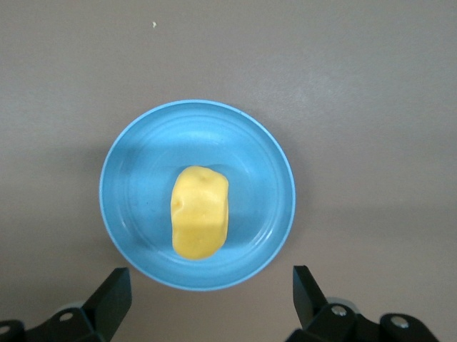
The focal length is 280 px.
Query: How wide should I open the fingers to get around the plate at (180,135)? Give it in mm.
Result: Probably around 196 mm.
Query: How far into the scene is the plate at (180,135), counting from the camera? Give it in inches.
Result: About 11.0 in from the camera.
